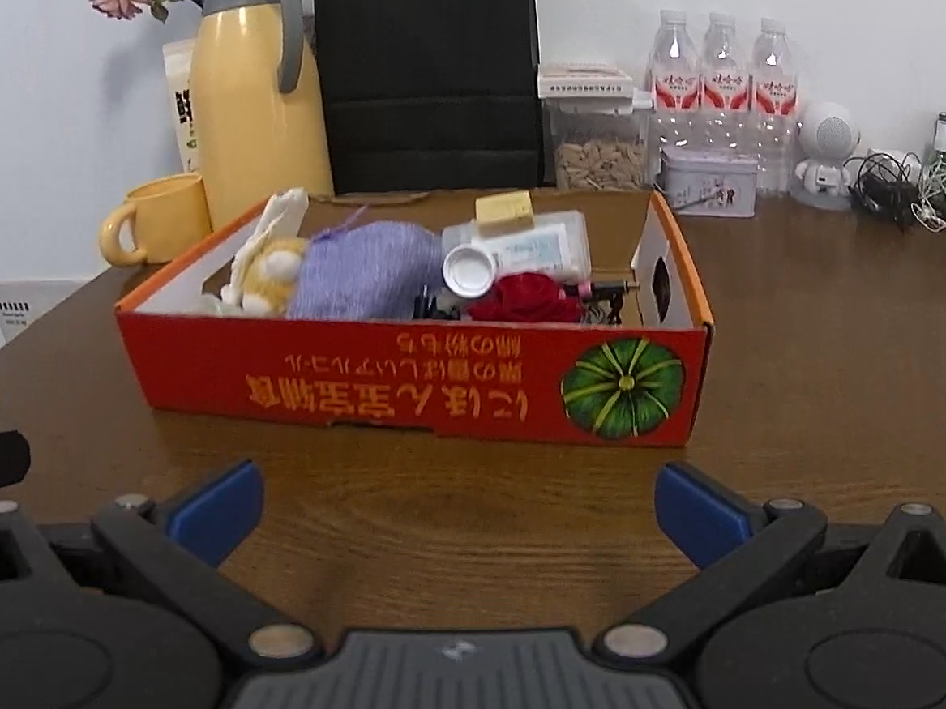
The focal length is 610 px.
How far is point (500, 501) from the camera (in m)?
0.268
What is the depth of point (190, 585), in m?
0.064
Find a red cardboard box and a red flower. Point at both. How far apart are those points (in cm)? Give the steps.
Red cardboard box: at (551, 382), depth ≈ 28.0 cm
Red flower: at (520, 298), depth ≈ 31.5 cm
Gap across the image ≈ 4.2 cm
Depth gap = 31.5 - 28.0 = 3.5 cm
Straight-line distance = √(gap across the image² + depth gap²) = √(4.2² + 3.5²) = 5.5 cm
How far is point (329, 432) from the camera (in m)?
0.321
